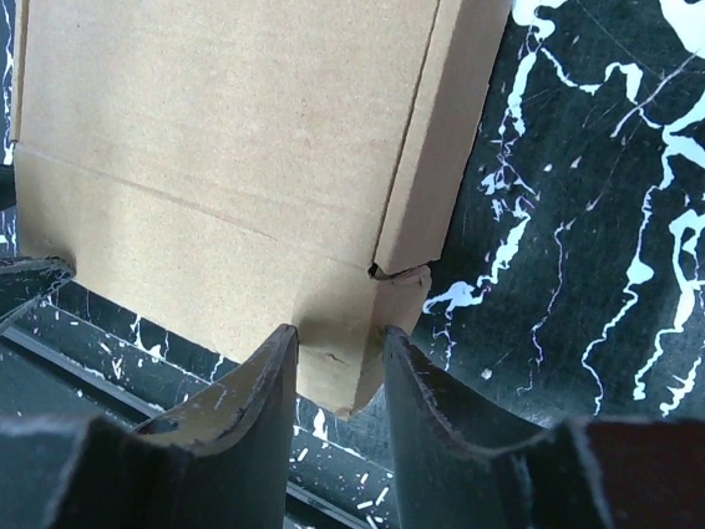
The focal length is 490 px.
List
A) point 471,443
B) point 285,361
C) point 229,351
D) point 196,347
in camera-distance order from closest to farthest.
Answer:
point 471,443 < point 285,361 < point 229,351 < point 196,347

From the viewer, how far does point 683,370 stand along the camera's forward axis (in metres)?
0.148

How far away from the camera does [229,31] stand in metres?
0.149

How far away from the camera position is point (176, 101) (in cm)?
16.2

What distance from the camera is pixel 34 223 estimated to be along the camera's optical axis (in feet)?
0.688

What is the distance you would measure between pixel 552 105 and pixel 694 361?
0.090 meters

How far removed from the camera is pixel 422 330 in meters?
0.184

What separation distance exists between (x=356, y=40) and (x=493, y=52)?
5.1cm

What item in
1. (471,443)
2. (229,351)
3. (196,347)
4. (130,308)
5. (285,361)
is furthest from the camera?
(196,347)

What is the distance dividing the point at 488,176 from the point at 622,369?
7.6cm

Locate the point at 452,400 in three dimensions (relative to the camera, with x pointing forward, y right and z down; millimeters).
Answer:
(88, 18, 25)

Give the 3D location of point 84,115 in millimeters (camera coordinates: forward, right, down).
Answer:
(185, -102, -57)

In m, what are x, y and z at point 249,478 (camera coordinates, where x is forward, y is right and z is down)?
(0.072, -0.016, 0.032)

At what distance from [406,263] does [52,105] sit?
15.7cm

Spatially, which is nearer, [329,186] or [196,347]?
[329,186]

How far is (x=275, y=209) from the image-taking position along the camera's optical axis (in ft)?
0.488

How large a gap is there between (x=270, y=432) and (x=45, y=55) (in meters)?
0.184

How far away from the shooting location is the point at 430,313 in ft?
0.598

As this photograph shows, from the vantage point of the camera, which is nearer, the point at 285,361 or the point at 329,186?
the point at 285,361

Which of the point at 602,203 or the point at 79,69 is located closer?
the point at 602,203

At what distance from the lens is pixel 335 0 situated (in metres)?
0.133

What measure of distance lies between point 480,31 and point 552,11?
0.036 m

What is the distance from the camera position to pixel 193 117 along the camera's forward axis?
0.160 meters
